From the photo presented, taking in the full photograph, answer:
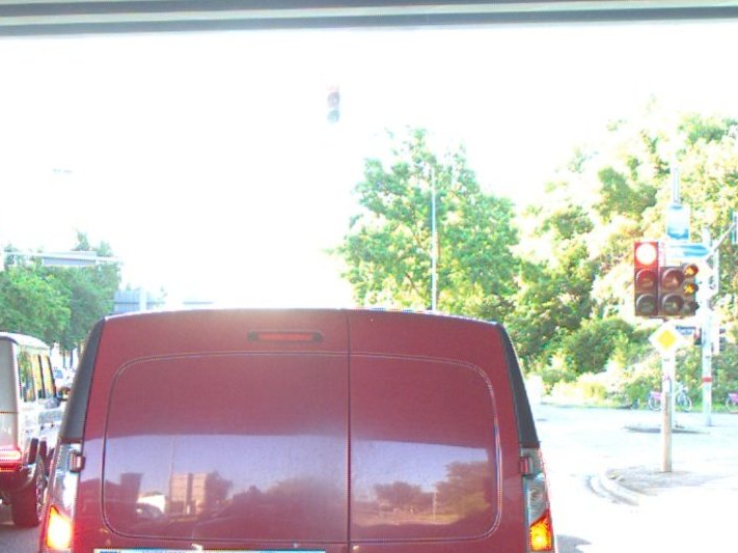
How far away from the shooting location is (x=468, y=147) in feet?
238

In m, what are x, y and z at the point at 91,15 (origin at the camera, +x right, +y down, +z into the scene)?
(-3.01, -2.69, 18.27)

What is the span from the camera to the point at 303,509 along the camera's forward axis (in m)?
5.01

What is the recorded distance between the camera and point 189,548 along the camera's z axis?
5006mm

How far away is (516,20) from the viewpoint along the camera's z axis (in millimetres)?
18999

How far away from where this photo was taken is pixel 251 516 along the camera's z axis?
16.4 ft

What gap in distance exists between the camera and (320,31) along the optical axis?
19125 millimetres

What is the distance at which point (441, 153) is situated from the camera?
73.3 meters

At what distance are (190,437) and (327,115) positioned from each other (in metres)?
21.5

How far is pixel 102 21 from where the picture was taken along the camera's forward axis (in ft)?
60.6

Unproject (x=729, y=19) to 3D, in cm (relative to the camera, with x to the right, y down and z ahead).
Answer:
(392, -266, 1867)

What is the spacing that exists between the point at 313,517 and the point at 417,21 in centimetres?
1446

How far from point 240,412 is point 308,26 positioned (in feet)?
47.2

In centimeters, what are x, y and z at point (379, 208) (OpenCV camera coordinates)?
(45, -287, 7454)

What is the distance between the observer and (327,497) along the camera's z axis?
503cm
